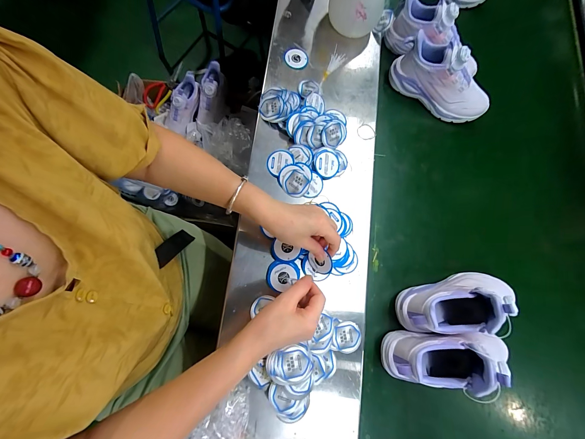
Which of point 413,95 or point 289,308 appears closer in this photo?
point 289,308

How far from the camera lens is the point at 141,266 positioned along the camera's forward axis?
0.31 metres

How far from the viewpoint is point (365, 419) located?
43.8 centimetres

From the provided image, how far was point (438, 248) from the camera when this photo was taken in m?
0.52

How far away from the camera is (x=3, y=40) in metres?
0.19

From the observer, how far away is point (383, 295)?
1.601ft

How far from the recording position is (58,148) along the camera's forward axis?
0.23m

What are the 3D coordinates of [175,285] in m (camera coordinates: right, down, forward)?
(-0.211, 0.120, 0.474)

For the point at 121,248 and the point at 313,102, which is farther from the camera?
the point at 313,102

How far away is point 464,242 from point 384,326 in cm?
23.8

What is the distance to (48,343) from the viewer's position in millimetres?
226

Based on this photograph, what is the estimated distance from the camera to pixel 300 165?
0.47 metres

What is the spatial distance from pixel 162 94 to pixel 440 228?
92.5 cm

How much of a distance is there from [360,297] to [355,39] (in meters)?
0.54

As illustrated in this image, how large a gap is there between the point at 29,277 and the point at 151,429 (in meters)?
0.20

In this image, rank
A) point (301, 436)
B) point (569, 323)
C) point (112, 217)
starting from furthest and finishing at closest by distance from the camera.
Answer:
1. point (569, 323)
2. point (301, 436)
3. point (112, 217)

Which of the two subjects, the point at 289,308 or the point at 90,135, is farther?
the point at 289,308

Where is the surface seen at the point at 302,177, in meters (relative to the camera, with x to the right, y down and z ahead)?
(0.017, -0.074, 0.467)

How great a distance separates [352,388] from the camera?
1.394 feet

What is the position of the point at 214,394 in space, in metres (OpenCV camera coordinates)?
(-0.086, 0.194, 0.291)

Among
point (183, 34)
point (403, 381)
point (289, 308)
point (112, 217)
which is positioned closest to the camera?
point (112, 217)

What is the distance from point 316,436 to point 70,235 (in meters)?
0.43

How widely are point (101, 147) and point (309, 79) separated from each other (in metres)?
0.39
